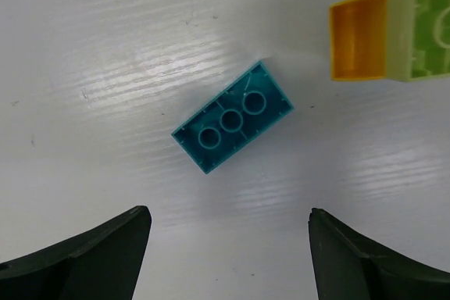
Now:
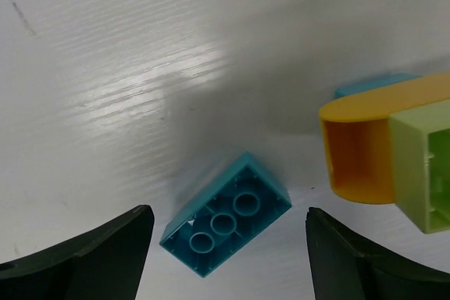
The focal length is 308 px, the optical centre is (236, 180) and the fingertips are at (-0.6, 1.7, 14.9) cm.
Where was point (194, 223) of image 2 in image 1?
[205, 116]
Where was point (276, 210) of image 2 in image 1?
[280, 112]
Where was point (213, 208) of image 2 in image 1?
[223, 105]
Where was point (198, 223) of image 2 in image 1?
[208, 118]
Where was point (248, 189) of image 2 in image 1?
[257, 89]
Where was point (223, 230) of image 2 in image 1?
[230, 126]
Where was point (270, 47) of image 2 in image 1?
out of view
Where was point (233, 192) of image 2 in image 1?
[244, 90]
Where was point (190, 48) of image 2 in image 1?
out of view
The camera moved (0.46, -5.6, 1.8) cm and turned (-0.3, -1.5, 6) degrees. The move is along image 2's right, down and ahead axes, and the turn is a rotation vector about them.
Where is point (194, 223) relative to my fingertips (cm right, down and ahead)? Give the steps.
In image 1: (205, 116)
Lens distortion: small
Corrected for the turn = (205, 116) rotated by (0.3, 1.5, -6) degrees = (206, 118)
Parallax in y = 118 - 223 = -105 px
Pixels from centre = 118 - 180 = -62 px
Depth = (focal length · move down - pixels from centre · move ahead) / parallax = (308 · (-5.6) - (-62) · 1.8) / (-105) = (-1724.8 - (-111.6)) / (-105) = -1613.2 / (-105) = 15.4 cm
Right of the camera = (x - centre x) · depth / focal length = (194 - 236) · 15.4 / 308 = -2.1 cm
Down from the camera = (y - centre y) · depth / focal length = (223 - 180) · 15.4 / 308 = 2.2 cm
From the fingertips = (right, down, depth) - fingertips = (-2.1, 2.2, 15.4) - (-0.6, 1.7, 14.9) = (-1.5, 0.5, 0.5) cm
Between the fingers? yes
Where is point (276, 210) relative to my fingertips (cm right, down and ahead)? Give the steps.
In image 1: (280, 112)
Lens distortion: small
Corrected for the turn = (280, 112) rotated by (0.3, 1.5, -6) degrees = (281, 105)
Parallax in y = 105 - 210 = -105 px
Pixels from centre = 105 - 180 = -75 px
Depth = (focal length · move down - pixels from centre · move ahead) / parallax = (308 · (-5.6) - (-75) · 1.8) / (-105) = (-1724.8 - (-135)) / (-105) = -1589.8 / (-105) = 15.1 cm
Right of the camera = (x - centre x) · depth / focal length = (276 - 236) · 15.1 / 308 = 2.0 cm
Down from the camera = (y - centre y) · depth / focal length = (210 - 180) · 15.1 / 308 = 1.5 cm
From the fingertips = (right, down, depth) - fingertips = (2.0, 1.5, 15.1) - (-0.6, 1.7, 14.9) = (2.6, -0.2, 0.2) cm
Between the fingers? maybe
